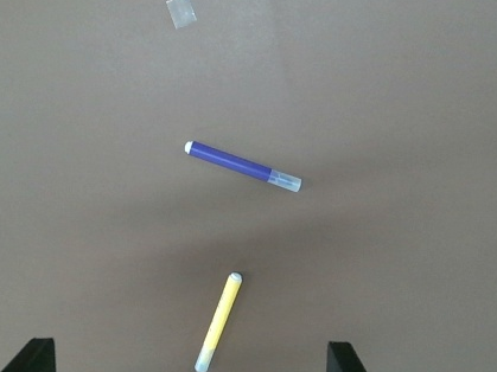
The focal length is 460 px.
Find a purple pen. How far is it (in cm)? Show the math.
Position in the image: (244, 164)
Edge pixels: (186, 146), (301, 186)
Apparent span = √((301 - 186)² + (186 - 146)²) = 122 px
Real span ≈ 13.4 cm
Distance = focal length · real span / apparent span = 460 · 13.4 / 122 = 50.5 cm
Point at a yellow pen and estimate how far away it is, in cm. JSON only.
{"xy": [218, 324], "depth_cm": 53.5}
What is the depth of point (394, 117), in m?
0.488
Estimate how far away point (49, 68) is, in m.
0.495
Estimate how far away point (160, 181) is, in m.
0.515
